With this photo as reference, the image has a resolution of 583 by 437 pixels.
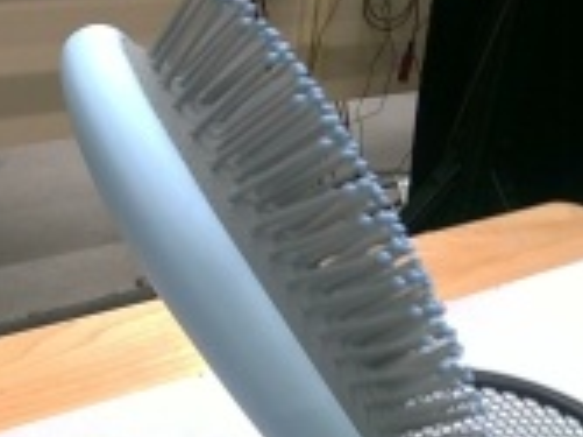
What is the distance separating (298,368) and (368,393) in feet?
0.065

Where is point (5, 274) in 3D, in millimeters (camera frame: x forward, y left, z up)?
(1523, 598, -116)

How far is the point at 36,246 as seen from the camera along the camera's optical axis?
164.1cm

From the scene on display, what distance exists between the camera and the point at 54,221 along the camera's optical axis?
174.7 cm

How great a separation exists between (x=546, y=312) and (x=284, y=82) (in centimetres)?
36.6

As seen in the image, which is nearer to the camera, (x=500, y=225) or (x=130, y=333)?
(x=130, y=333)

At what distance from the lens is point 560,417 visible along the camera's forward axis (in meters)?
0.218

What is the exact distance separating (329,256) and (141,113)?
1.54 inches

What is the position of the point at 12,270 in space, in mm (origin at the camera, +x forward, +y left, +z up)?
(1535, 587, -110)

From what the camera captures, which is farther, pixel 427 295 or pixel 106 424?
pixel 106 424

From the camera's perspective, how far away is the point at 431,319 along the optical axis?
0.436 feet

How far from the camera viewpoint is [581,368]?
0.402 m

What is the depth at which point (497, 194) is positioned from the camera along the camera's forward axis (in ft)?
5.026

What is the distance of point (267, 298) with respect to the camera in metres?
0.118

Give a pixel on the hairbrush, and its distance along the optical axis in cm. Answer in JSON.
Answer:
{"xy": [256, 267], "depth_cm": 11.8}

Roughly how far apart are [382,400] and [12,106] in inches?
51.43

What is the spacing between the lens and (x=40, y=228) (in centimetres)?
170.6
